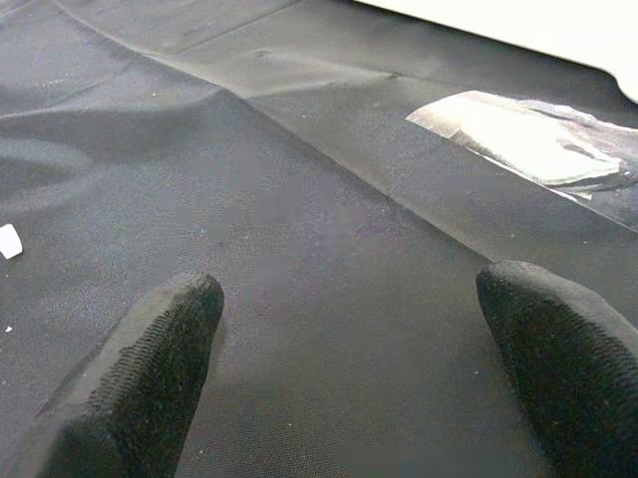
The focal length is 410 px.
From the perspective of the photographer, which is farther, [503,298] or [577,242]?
[577,242]

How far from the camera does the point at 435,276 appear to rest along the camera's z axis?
123mm

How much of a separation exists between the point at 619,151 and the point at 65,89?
29.9cm

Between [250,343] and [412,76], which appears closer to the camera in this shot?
[250,343]

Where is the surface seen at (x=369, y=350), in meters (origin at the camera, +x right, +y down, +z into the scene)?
(0.013, 0.031, 0.109)

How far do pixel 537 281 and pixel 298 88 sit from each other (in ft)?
0.54

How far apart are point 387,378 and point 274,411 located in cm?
2.9

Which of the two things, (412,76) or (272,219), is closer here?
(272,219)

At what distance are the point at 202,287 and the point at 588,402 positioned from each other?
7.6 centimetres

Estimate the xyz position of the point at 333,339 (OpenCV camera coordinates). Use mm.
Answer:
(3, 29, 113)

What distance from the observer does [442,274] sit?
0.403 ft

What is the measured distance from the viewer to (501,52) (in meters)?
0.21

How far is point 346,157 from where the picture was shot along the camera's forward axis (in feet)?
0.55

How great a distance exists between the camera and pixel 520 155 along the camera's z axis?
0.509 feet

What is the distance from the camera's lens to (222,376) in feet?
0.36

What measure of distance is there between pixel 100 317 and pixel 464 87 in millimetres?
185

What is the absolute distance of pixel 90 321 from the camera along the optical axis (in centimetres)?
13.0

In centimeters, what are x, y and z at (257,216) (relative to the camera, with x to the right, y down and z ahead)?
(-2.4, -0.7, 15.3)

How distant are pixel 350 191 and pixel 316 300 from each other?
0.05 meters

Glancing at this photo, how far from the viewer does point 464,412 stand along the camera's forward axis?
9.4 centimetres

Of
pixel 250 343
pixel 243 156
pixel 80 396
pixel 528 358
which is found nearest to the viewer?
pixel 80 396

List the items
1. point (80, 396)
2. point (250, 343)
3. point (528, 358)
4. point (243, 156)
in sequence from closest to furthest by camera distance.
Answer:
point (80, 396) → point (528, 358) → point (250, 343) → point (243, 156)

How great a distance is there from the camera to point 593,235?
0.414 ft
